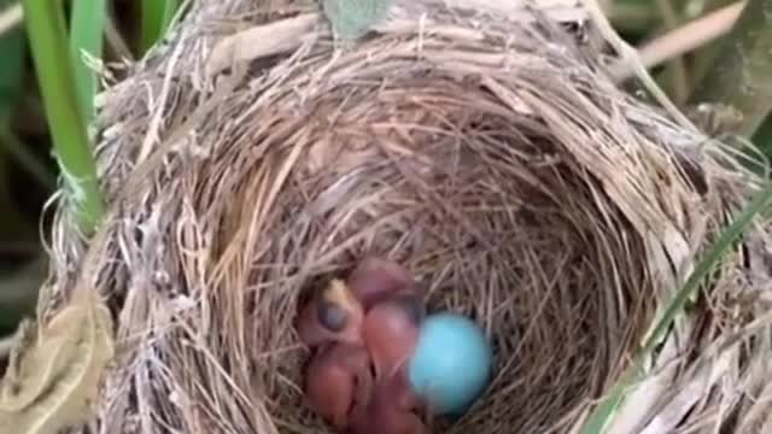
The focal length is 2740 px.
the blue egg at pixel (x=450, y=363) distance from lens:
47.0 cm
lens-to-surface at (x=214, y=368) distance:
42.1 cm
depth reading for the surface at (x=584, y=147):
43.9 cm
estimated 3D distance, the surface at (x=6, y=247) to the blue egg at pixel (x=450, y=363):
8.4 cm
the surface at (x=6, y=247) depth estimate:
49.0 cm
